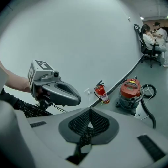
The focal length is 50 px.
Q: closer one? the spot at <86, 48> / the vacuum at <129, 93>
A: vacuum at <129, 93>
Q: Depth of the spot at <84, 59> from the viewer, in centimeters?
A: 56.4
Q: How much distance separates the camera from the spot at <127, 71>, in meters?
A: 0.850
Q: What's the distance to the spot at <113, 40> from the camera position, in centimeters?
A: 52.1
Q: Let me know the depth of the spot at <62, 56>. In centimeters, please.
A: 48.9
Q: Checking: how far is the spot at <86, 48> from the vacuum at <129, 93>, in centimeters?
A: 67.6
